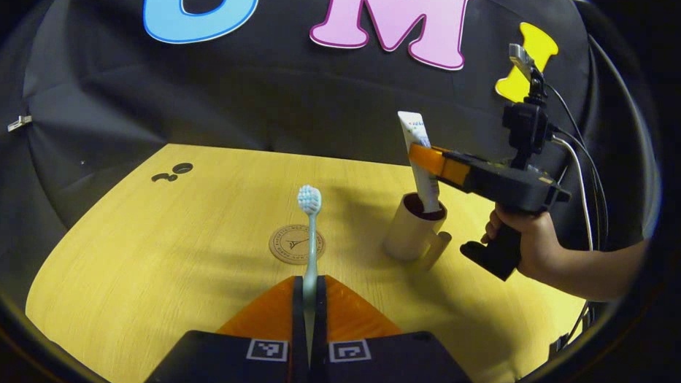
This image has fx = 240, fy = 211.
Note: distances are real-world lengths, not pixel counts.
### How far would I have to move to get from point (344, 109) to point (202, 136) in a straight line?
roughly 381 mm

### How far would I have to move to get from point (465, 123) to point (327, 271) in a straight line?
roughly 507 mm

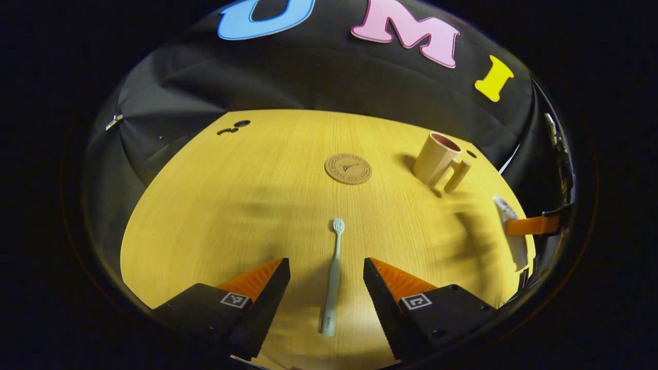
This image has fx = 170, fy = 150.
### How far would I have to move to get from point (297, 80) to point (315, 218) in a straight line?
roughly 463 mm

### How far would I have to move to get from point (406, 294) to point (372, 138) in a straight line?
roughly 407 mm

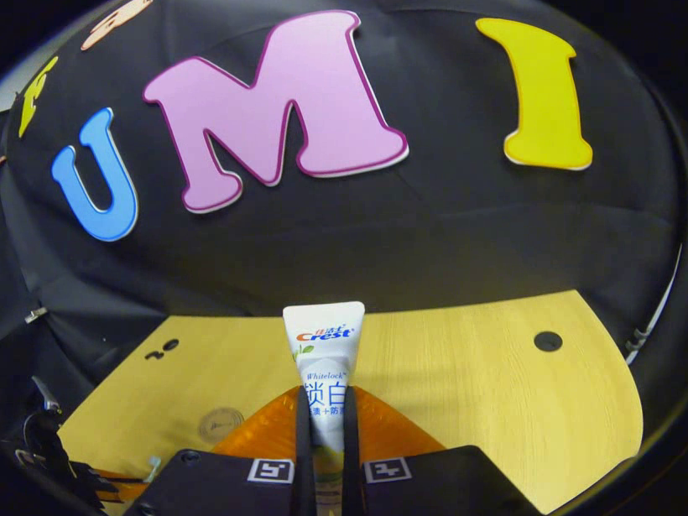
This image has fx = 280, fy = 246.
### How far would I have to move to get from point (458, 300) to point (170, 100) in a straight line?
roughly 648 mm

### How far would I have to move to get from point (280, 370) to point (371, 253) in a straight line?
roughly 289 mm

